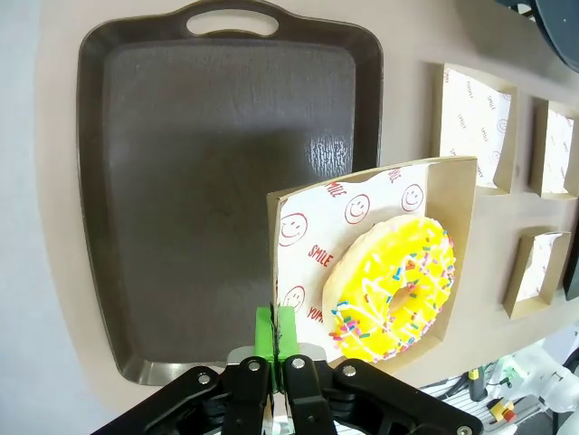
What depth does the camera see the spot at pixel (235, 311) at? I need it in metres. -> 0.356 metres.
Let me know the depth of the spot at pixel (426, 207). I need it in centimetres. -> 18.7 centimetres.
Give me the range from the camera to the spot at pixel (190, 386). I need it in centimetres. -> 8.6 centimetres.
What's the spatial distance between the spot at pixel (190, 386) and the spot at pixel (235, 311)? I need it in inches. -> 10.8 inches.
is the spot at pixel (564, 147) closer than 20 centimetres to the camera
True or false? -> False.
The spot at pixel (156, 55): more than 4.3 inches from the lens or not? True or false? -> True.
